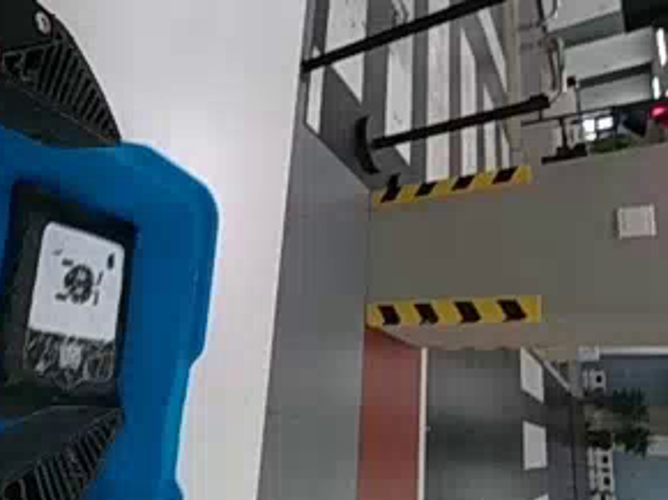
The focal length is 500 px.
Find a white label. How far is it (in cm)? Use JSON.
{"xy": [74, 309], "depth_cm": 30.8}
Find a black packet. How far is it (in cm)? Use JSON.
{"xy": [54, 349], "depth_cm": 29.1}
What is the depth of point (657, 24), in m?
1.583
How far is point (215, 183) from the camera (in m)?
0.476
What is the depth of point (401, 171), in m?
3.081
